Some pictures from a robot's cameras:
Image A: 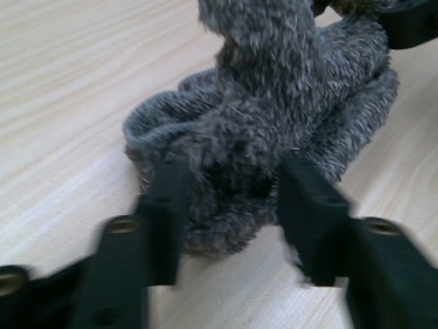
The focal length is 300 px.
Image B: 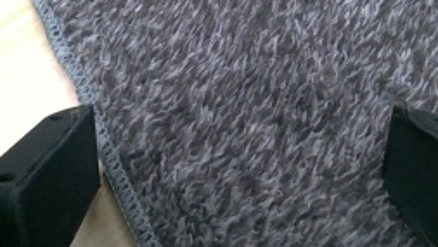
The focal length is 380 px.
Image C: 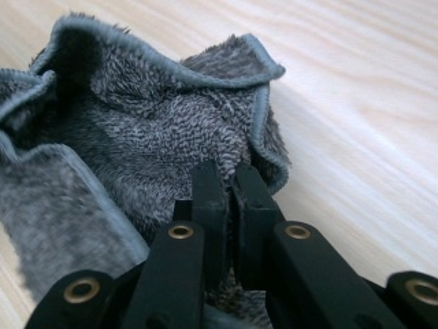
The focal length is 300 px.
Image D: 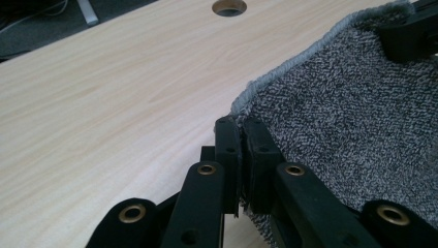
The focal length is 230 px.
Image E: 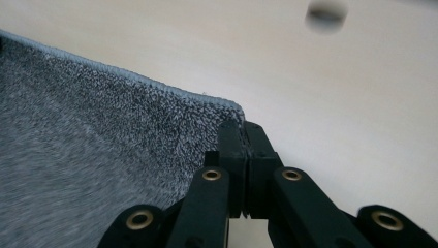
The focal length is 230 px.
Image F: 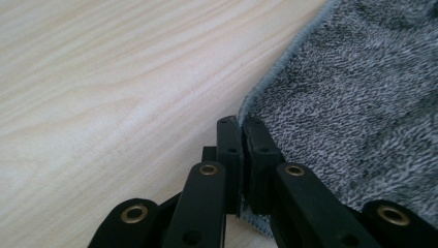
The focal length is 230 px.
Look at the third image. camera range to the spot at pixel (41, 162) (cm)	10.6
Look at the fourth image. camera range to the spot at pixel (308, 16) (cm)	29.7
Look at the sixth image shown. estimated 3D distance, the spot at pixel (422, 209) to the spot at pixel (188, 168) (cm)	10.7
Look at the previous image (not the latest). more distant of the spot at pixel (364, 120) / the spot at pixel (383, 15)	spot at pixel (383, 15)
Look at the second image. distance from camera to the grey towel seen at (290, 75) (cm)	9.9
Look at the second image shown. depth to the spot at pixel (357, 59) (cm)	10.1
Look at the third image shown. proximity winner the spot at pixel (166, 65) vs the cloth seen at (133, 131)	spot at pixel (166, 65)
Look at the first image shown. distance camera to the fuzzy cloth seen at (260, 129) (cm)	11.7
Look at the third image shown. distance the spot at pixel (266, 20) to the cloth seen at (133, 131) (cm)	11.4
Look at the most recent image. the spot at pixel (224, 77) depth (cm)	14.0
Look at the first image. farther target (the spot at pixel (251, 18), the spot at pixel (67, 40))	spot at pixel (67, 40)
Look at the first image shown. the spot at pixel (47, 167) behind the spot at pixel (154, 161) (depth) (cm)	2.1
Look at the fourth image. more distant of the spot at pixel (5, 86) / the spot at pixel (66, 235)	spot at pixel (5, 86)
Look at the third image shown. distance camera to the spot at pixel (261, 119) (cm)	11.1
